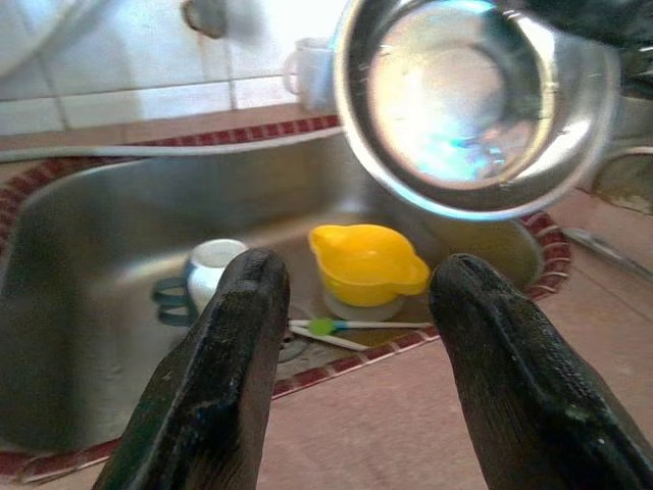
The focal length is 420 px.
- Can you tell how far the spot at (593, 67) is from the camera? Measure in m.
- about 0.214 m
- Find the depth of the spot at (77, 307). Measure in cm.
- about 39.2 cm
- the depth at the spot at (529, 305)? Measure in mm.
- about 76 mm
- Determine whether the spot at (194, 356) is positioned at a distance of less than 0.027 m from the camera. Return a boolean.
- false
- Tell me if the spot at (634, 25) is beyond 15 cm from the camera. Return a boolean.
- true
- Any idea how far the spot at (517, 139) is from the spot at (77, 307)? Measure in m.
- about 0.401 m
